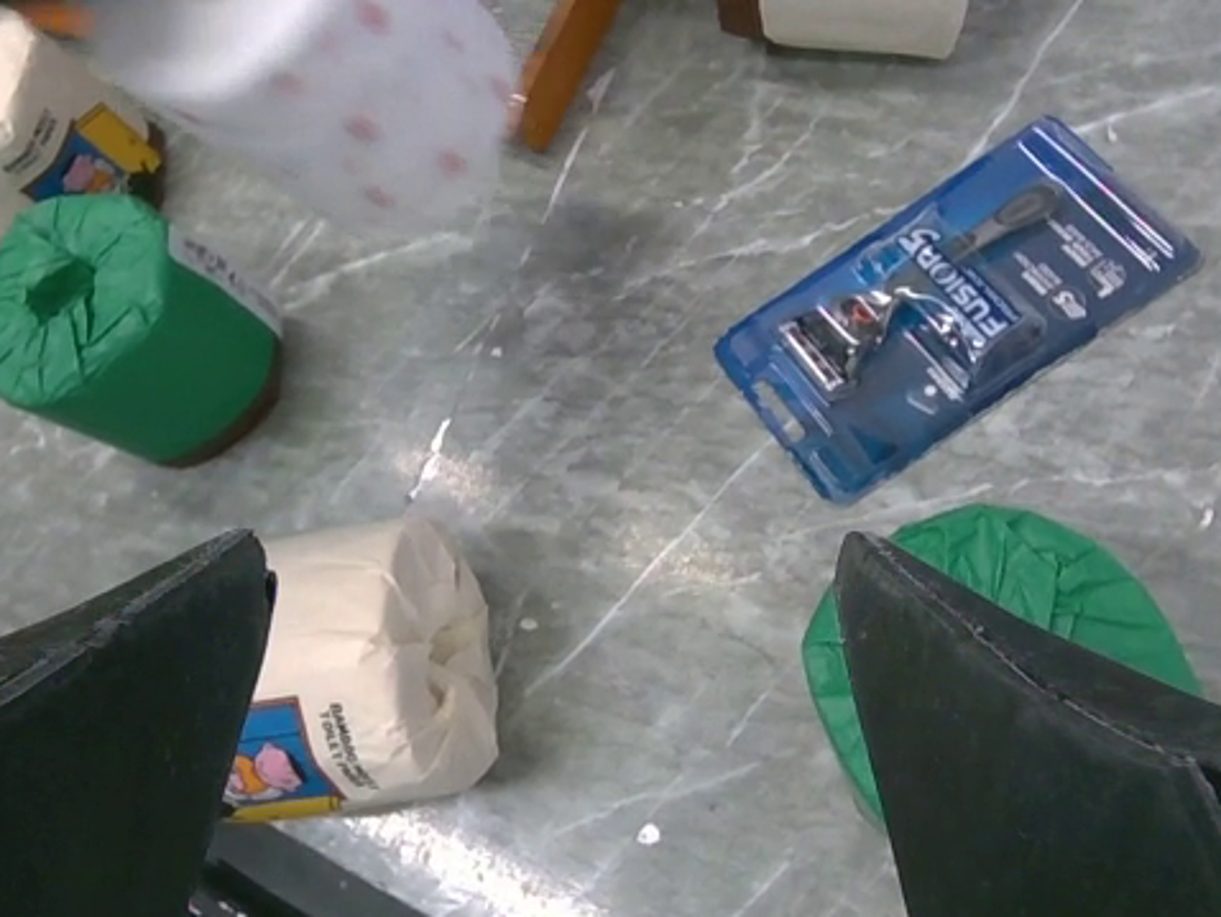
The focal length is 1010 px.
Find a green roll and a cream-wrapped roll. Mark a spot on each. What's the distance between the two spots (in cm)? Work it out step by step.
Green roll: at (118, 330), depth ≈ 45.2 cm
Cream-wrapped roll: at (374, 701), depth ≈ 36.8 cm
Difference across the image ≈ 19.7 cm
Depth difference = 45.2 - 36.8 = 8.4 cm
Total distance = √(difference across the image² + depth difference²) = √(19.7² + 8.4²) = 21.4 cm
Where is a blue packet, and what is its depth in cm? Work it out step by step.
Position in the image: (1033, 249)
Edge pixels: (770, 428), (1126, 189)
Apparent size = √((1126 - 770)² + (428 - 189)²) = 429 px
Physical size ≈ 19.6 cm
Depth = focal length × physical size / apparent size = 1010 × 19.6 / 429 = 46.1 cm
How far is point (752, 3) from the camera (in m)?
0.482
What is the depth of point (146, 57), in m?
0.311
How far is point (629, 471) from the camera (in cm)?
48.1
